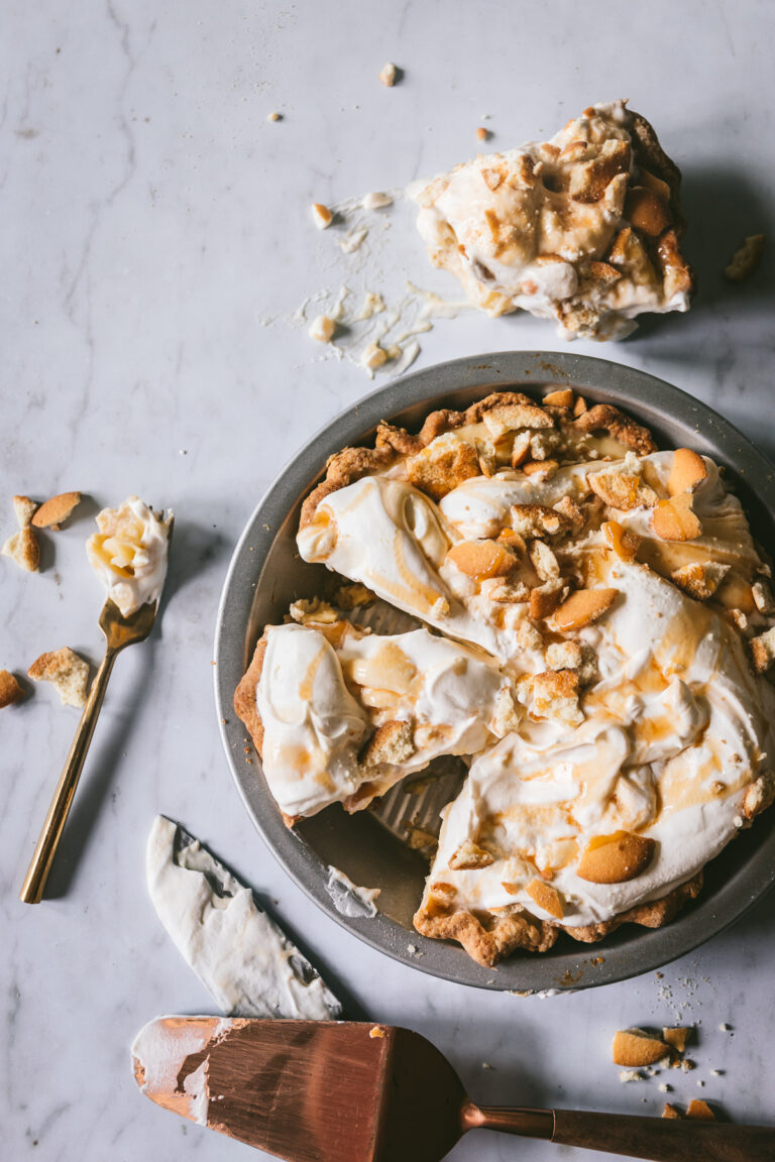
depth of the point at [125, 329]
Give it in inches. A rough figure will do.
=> 20 in
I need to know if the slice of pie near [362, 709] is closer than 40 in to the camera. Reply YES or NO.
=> YES
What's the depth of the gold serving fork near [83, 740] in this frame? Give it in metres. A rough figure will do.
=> 0.49 m
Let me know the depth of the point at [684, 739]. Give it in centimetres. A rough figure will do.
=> 40 cm
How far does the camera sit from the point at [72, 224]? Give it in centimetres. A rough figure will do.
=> 52 cm
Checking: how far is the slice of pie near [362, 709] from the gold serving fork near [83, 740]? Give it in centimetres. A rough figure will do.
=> 14 cm
